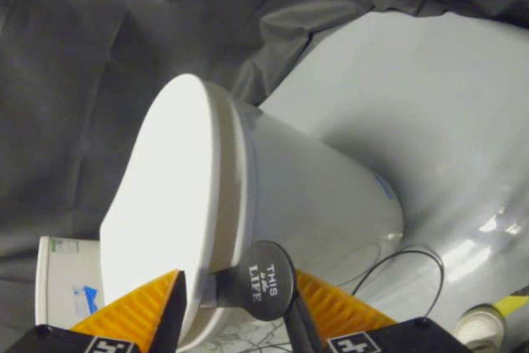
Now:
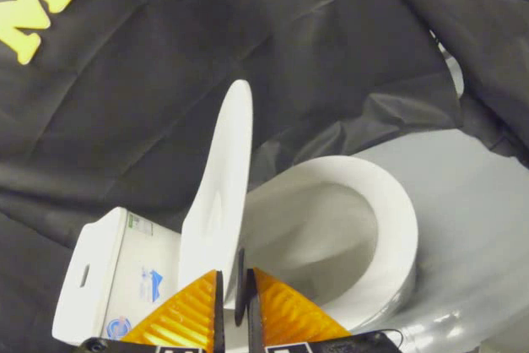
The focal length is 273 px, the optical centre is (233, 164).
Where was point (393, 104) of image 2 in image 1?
[287, 17]
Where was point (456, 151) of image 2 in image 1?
[383, 34]
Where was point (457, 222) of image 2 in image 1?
[416, 122]
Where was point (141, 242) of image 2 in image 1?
[67, 262]
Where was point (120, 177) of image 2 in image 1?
[73, 208]
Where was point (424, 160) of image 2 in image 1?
[343, 66]
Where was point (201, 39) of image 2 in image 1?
[60, 51]
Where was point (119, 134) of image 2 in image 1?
[46, 169]
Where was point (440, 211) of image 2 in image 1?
[387, 117]
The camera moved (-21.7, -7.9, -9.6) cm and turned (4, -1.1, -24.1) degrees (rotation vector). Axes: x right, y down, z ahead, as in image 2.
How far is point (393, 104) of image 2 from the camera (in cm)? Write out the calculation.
Same point in image 1: (287, 17)
Lens distortion: too large to triangulate
Depth ≈ 77.7 cm
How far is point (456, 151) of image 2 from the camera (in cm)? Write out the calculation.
Same point in image 1: (383, 34)
Lens distortion: too large to triangulate
Depth ≈ 56.2 cm
